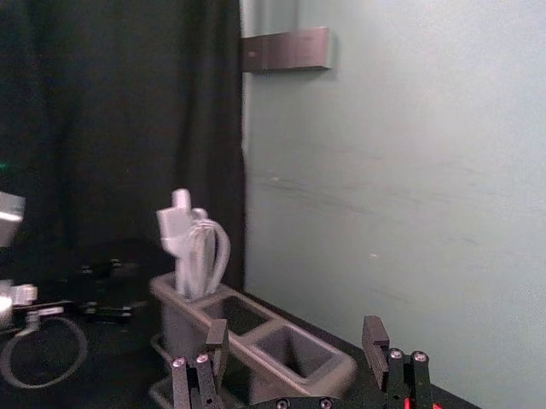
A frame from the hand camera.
The distance from the camera to the surface at (513, 238) is 634 millimeters.
distance from the surface at (343, 333) to the surface at (90, 280) is roughly 688 millimeters
The surface at (343, 333) is at a depth of 918 millimeters.
The image puts the surface at (287, 275) at a depth of 1008 millimeters.
